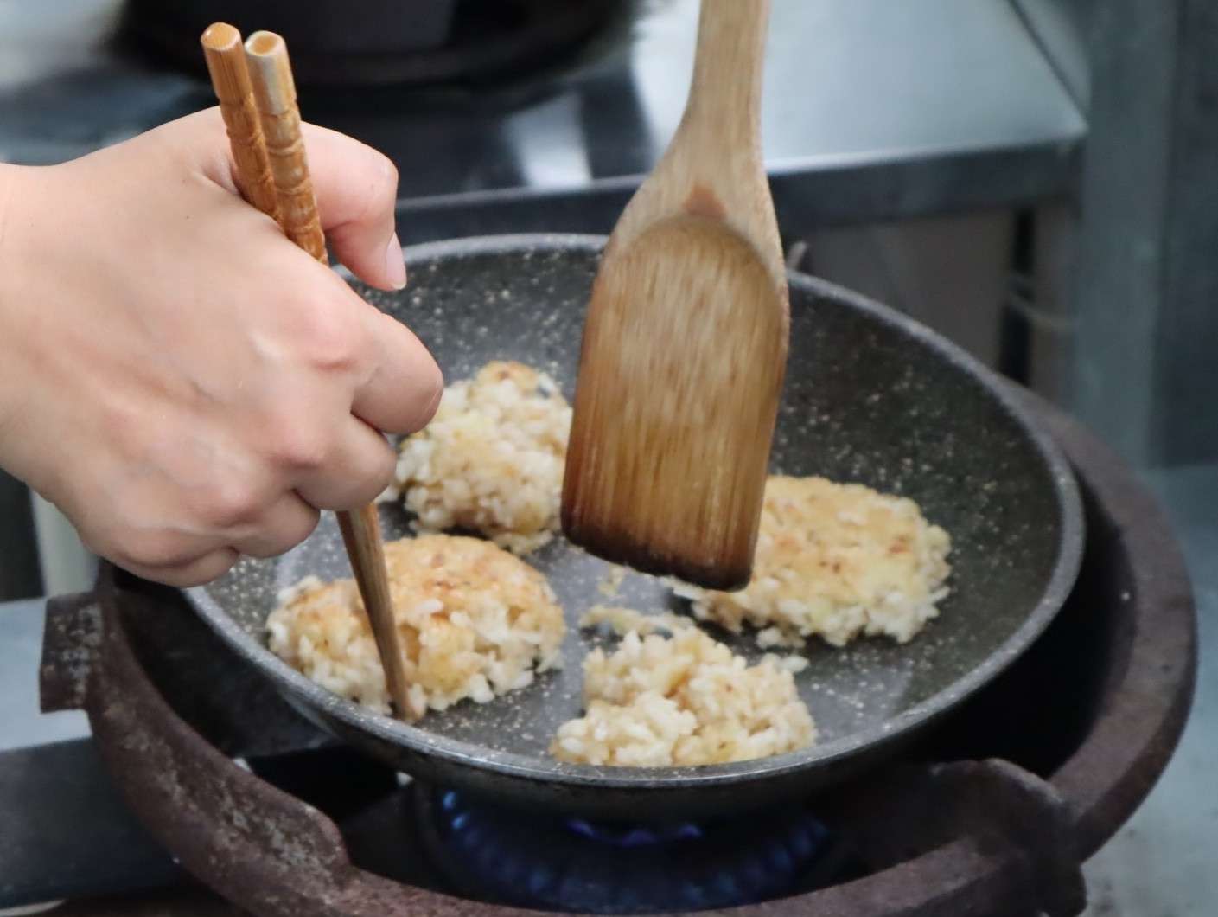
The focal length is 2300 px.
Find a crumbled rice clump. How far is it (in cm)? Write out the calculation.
Location: (437, 625)
Edge pixels: (270, 638), (562, 613)
Size in pixels = sqrt((562 - 270)^2 + (638 - 613)^2) = 293 px
True size: about 8.7 cm
Distance = focal length * true size / size in pixels = 2300 * 8.7 / 293 = 68.3 cm
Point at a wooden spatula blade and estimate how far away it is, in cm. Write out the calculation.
Location: (676, 404)
Edge pixels: (658, 572), (694, 214)
Size in pixels = sqrt((694 - 658)^2 + (572 - 214)^2) = 360 px
True size: about 10.1 cm
Distance = focal length * true size / size in pixels = 2300 * 10.1 / 360 = 64.5 cm
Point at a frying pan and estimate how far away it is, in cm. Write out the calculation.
Location: (821, 431)
Edge pixels: (188, 595), (1077, 497)
Size in pixels = sqrt((1077 - 188)^2 + (595 - 497)^2) = 894 px
True size: about 28.0 cm
Distance = focal length * true size / size in pixels = 2300 * 28.0 / 894 = 72.0 cm
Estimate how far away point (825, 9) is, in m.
0.958
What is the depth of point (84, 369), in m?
0.518
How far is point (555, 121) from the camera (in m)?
0.876
